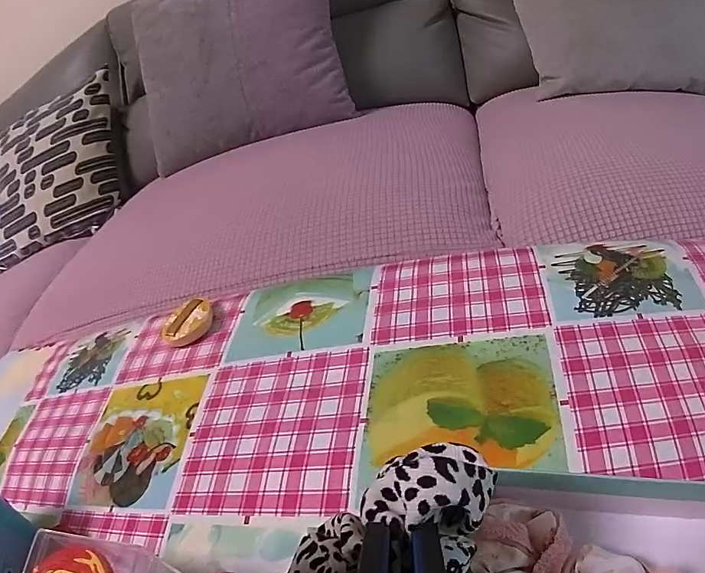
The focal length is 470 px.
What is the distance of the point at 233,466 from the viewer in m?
0.27

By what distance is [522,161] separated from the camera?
1.816 ft

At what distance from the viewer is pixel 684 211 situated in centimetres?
37.5

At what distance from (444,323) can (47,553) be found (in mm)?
290

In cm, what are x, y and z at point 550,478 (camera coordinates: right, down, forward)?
(8.5, 7.9, 17.5)

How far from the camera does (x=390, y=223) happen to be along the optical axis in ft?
1.60

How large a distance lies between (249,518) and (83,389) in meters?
0.27

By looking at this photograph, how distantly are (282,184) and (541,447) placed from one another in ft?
1.71

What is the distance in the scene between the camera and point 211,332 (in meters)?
0.40

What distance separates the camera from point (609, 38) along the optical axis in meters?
0.62

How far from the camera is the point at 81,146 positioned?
2.987 feet

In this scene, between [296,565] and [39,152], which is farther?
[39,152]

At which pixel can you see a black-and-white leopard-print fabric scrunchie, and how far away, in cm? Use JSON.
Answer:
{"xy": [424, 492], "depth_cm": 12.2}

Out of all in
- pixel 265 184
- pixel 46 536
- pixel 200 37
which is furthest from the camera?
pixel 200 37

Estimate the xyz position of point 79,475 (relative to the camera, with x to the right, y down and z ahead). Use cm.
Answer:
(-22.5, 13.5, 31.2)

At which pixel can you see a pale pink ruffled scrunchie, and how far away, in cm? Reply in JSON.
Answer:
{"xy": [547, 557], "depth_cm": 14.8}

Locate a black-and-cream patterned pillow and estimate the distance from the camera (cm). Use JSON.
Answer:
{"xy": [52, 159], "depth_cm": 89.3}

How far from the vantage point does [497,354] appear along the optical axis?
281mm

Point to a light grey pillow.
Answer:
[608, 2]

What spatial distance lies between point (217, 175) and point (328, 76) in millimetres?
249

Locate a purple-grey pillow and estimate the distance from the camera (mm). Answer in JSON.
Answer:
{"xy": [240, 40], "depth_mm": 740}

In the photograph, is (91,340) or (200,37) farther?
(200,37)
